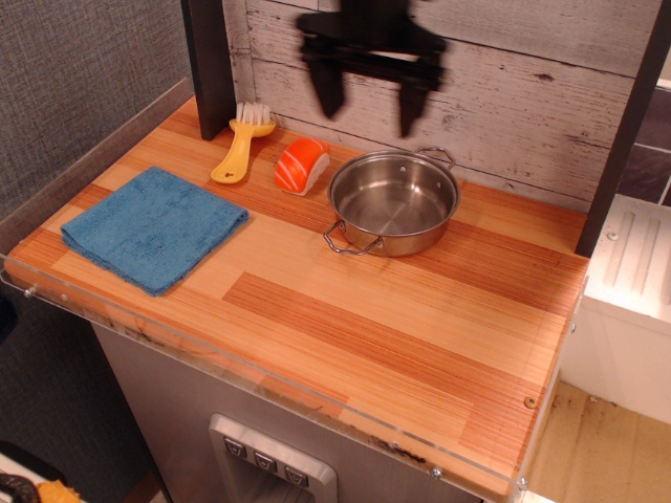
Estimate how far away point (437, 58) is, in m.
0.37
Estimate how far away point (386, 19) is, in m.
0.37
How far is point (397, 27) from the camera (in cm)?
38.5
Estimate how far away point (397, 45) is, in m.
0.38
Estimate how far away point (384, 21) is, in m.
0.37
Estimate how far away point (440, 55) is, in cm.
36.8
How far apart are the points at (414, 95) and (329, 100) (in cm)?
6.8
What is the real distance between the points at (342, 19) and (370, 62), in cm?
3.5
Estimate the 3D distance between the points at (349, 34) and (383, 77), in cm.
3.7
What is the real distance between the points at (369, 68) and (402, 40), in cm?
3.1
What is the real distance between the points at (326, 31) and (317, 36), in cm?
1.8
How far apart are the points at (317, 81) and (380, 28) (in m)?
0.06
